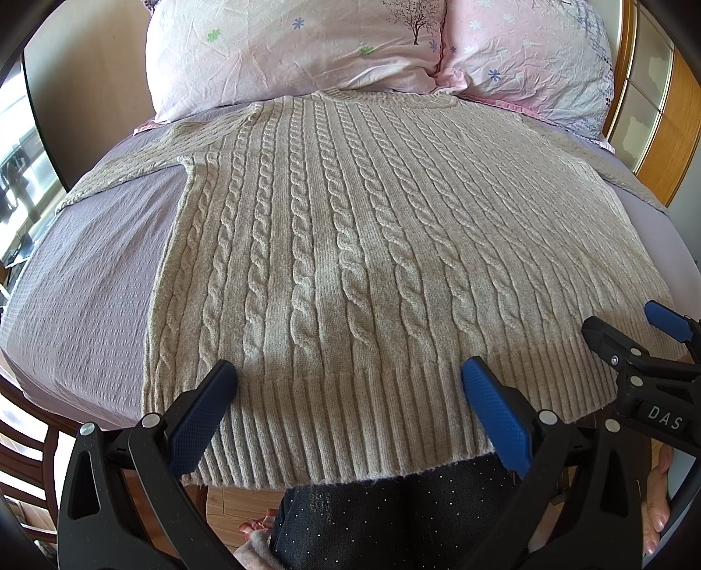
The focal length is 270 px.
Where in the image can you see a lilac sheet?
[88, 281]

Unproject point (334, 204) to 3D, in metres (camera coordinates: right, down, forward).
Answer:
(-0.009, -0.055, 0.175)

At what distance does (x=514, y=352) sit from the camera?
11.8 centimetres

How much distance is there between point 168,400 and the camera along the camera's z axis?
0.10 metres

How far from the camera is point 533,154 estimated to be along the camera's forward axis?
0.841 feet

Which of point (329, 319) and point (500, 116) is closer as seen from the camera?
point (329, 319)

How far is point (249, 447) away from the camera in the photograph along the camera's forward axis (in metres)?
0.10

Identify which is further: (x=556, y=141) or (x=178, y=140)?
(x=556, y=141)

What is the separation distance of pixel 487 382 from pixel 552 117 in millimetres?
591

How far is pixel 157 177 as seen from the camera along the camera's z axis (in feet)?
0.69

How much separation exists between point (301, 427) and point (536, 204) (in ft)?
0.80

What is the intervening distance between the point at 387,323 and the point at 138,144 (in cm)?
44.9

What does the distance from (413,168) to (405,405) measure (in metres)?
0.18

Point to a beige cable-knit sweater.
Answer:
[351, 246]

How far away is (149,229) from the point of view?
166 mm

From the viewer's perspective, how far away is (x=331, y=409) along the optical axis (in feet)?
0.35

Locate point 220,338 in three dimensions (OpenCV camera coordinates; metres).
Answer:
(-0.063, 0.026, 0.121)

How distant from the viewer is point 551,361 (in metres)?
0.11

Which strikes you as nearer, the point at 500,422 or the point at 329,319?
the point at 500,422
